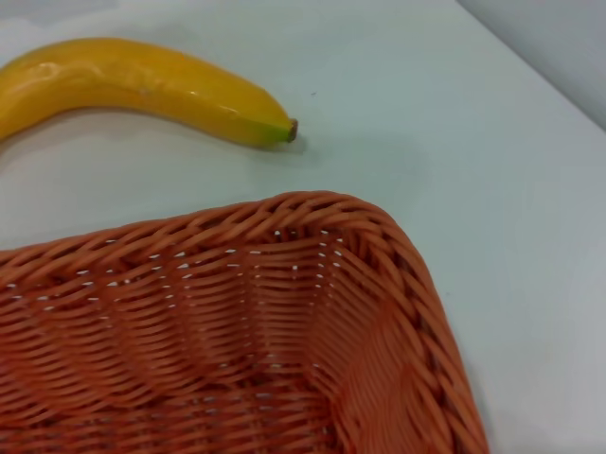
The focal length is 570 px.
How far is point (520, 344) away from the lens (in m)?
0.281

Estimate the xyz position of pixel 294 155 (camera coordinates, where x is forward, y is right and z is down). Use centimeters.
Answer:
(33.7, -0.9, -4.3)

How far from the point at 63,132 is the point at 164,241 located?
18.0 cm

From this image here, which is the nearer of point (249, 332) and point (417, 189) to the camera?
point (249, 332)

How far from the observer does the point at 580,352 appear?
280mm

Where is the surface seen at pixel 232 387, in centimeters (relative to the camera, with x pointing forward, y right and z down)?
(24.6, -3.3, 6.8)

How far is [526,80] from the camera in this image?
376 mm

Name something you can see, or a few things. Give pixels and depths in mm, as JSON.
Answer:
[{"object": "banana", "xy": [143, 85], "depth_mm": 318}]

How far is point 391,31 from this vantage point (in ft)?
1.300

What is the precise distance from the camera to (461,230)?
12.36 inches

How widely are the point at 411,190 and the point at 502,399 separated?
0.398ft

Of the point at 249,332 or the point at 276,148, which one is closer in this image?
the point at 249,332

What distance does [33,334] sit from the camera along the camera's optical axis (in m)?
0.205

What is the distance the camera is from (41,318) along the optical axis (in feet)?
0.661

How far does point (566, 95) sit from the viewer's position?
1.232 ft

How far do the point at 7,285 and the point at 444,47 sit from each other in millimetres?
310

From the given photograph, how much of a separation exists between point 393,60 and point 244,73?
0.099 metres
